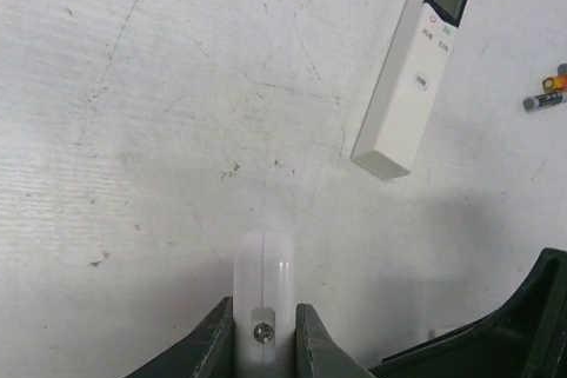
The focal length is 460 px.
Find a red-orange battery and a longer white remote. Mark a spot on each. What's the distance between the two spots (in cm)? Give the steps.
Red-orange battery: at (555, 83), depth ≈ 34.5 cm
Longer white remote: at (385, 150), depth ≈ 25.4 cm
Gap in the image plane ≈ 16.6 cm
Depth gap = 34.5 − 25.4 = 9.1 cm
Total distance = √(gap in the image plane² + depth gap²) = √(16.6² + 9.1²) = 18.9 cm
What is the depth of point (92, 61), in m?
0.21
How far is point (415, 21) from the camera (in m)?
0.27
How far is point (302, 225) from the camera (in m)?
0.26
